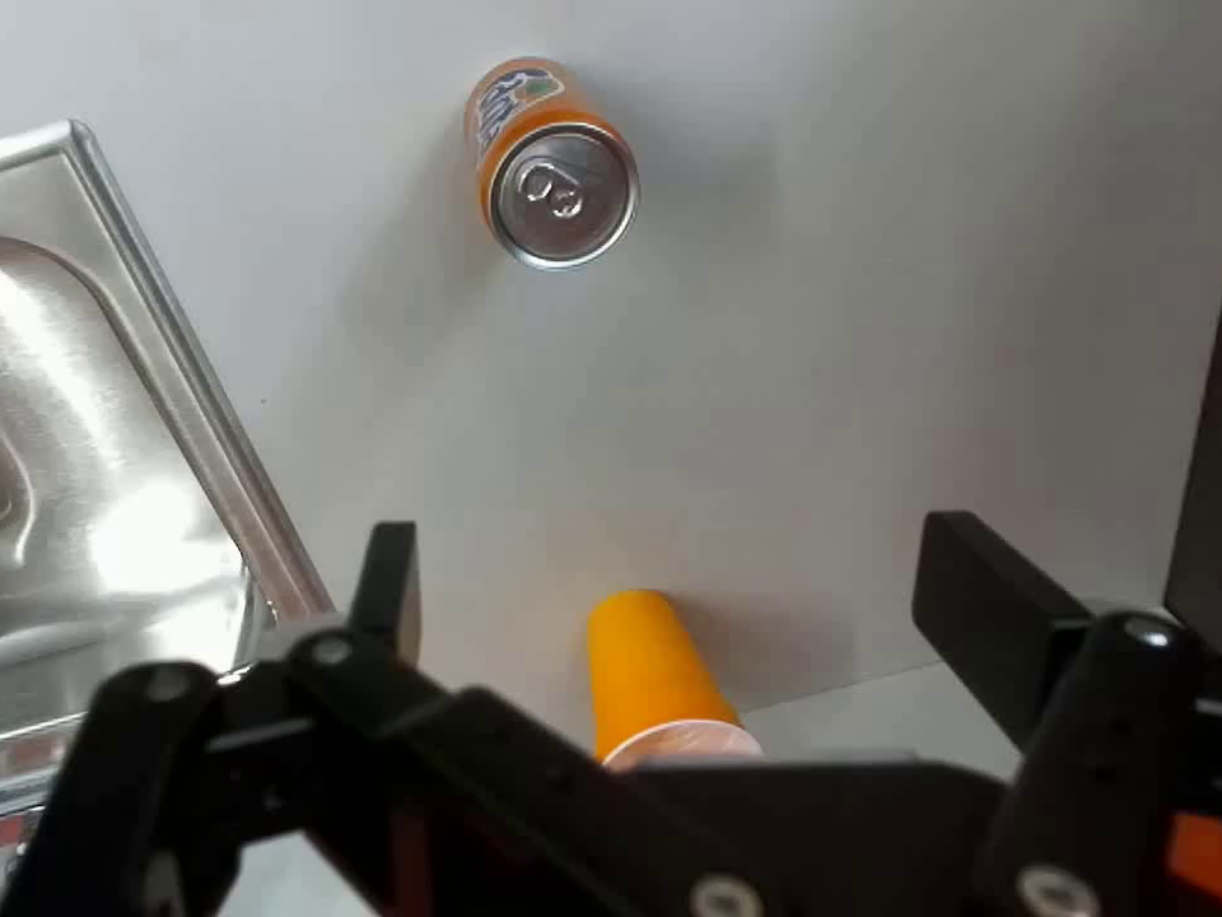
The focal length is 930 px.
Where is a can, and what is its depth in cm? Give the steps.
Position in the image: (555, 170)
Edge pixels: (483, 214), (601, 116)
Span in pixels = √((601 − 483)² + (214 − 116)²) = 153 px
Actual span ≈ 5.2 cm
Depth = focal length × actual span / span in pixels = 930 × 5.2 / 153 = 31.6 cm
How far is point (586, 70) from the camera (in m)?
0.403
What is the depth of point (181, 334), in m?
0.454
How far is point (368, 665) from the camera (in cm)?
11.0
